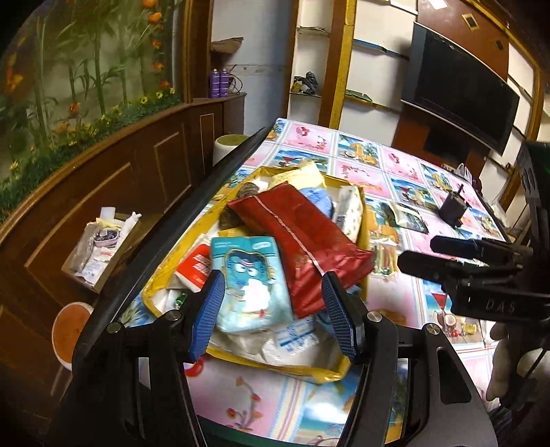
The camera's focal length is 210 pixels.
**Question:** Okay, the point at 413,167 versus the point at 109,134: which one's closer to the camera?
**Answer:** the point at 413,167

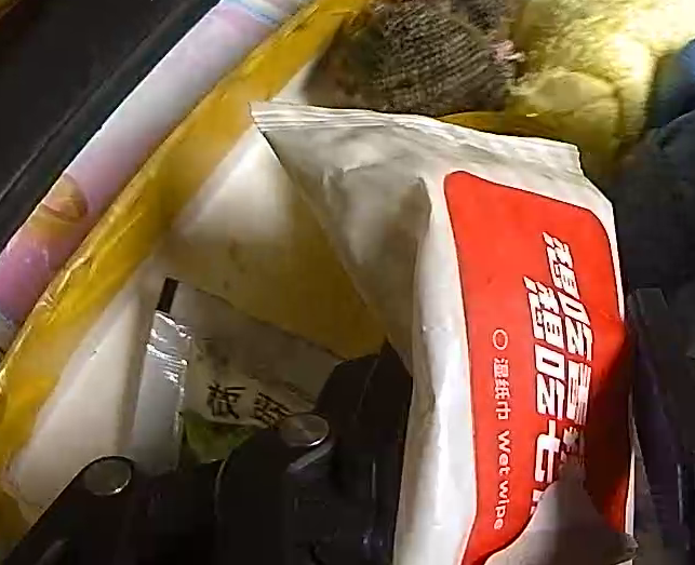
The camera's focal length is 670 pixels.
**Question:** Okay, the point at 437,357 versus the point at 303,281: which one's closer to the camera?
**Answer:** the point at 437,357

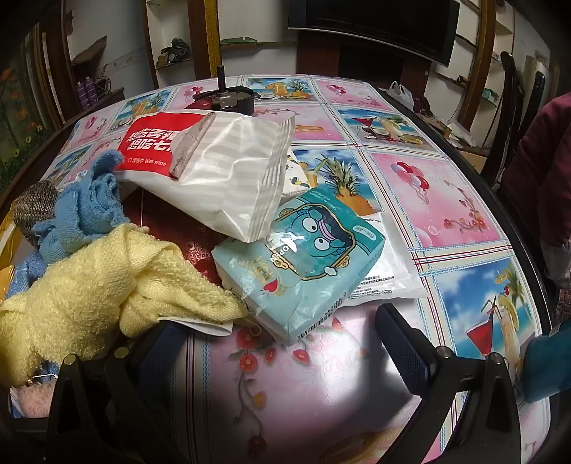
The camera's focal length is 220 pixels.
**Question:** Okay, the point at 234,146 versus the point at 390,183: which one's closer to the camera?
**Answer:** the point at 234,146

